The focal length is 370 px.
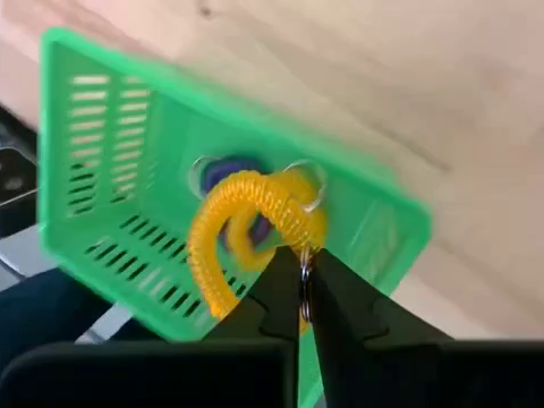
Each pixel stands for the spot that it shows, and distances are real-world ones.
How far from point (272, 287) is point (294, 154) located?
107mm

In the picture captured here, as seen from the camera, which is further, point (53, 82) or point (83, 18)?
point (83, 18)

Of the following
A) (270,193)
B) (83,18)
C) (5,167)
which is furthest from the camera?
(5,167)

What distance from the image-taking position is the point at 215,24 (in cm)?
16.9

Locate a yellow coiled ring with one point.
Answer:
[246,222]

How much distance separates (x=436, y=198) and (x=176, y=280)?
0.13 m

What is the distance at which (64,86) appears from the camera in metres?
0.15

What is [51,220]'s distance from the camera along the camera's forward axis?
7.13 inches

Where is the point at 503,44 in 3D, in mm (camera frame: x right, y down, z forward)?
(84, -58, 132)

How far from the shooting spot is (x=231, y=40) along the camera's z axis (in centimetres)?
16.9

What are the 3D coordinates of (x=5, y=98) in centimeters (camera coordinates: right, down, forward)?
(-17.8, -7.0, 24.2)

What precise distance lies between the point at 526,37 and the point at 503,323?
0.411ft

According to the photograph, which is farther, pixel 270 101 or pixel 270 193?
pixel 270 101

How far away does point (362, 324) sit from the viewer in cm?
6.4

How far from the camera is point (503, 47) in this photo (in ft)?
0.43

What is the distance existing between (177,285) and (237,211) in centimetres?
8.5

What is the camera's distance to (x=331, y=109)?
0.16 meters

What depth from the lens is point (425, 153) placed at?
0.16 m
